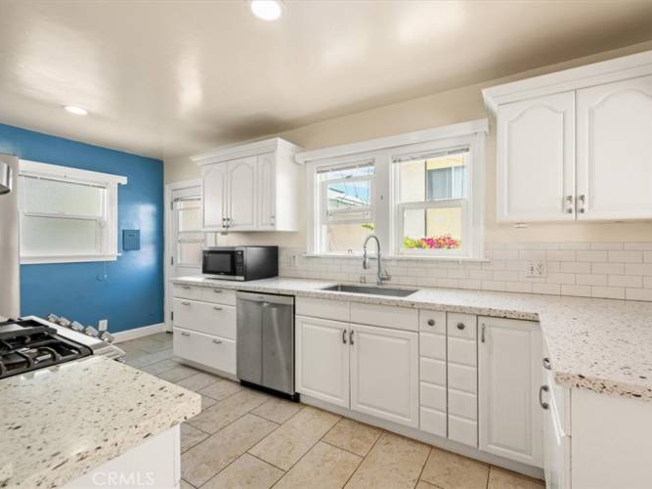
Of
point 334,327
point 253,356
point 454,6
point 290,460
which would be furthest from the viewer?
point 253,356

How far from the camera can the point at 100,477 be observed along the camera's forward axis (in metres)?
0.67

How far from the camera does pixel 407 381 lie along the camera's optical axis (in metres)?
2.11

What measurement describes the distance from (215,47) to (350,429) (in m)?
2.62

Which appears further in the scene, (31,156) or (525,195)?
(31,156)

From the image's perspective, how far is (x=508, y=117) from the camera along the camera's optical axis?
6.58 ft

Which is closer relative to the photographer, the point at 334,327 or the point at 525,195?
the point at 525,195

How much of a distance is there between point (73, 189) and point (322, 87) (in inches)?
127

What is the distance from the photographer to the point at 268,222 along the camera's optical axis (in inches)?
128

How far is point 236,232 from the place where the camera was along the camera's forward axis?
3710 mm

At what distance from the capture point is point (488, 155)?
7.87 feet

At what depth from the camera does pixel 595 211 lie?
5.82ft

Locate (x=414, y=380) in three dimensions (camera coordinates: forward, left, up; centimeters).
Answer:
(207, -56, -86)

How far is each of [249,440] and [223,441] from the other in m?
0.17

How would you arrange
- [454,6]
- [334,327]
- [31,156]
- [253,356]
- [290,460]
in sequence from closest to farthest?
[454,6] → [290,460] → [334,327] → [253,356] → [31,156]

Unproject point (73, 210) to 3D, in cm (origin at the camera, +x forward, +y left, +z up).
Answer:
(396, 291, 39)

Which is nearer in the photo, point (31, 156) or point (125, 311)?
point (31, 156)

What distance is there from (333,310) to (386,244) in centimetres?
80

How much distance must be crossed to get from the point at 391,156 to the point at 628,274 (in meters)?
1.80

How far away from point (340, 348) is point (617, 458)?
5.38ft

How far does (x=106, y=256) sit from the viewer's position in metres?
4.16

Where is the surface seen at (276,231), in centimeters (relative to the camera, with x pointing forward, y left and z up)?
(334, 49, 13)

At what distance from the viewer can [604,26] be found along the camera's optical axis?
70.7 inches
